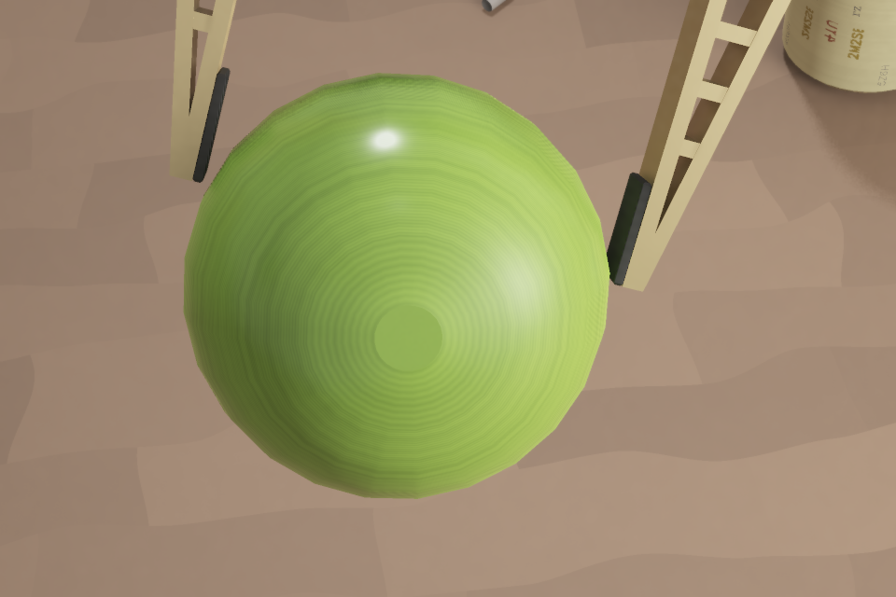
Prompt: Looking at this photo, what's the depth of the spot at (433, 94)? Roughly is fine. Tell me briefly.
Response: From where the picture was taken, the spot at (433, 94) is about 11 inches away.

Prompt: The spot at (189, 485) is less than 34 inches from camera, true? Answer yes or no.
Response: yes

Prompt: Say the depth of the spot at (726, 80). Roughly is fine. Tell me briefly.
Response: Along the camera's viewing axis, the spot at (726, 80) is 12 inches out.

Prompt: Give me the depth of the spot at (468, 77). Roughly is fine. Tell me briefly.
Response: The depth of the spot at (468, 77) is 27 inches.

Prompt: How much distance separates the camera from the spot at (874, 76)? Roughly is fine. Tell me briefly.
Response: From the lens, the spot at (874, 76) is about 25 inches away.

Prompt: What's the front-to-back distance from the spot at (555, 198) to the spot at (109, 576), relative to the camera? Roughly is fine. Tell me briefly.
Response: Measured from the camera, the spot at (109, 576) sits behind the spot at (555, 198) by 10 inches.

Prompt: dist the spot at (109, 576) to the spot at (874, 76)? Roughly is fine. Tell me briefly.
Response: The distance from the spot at (109, 576) to the spot at (874, 76) is 15 inches.

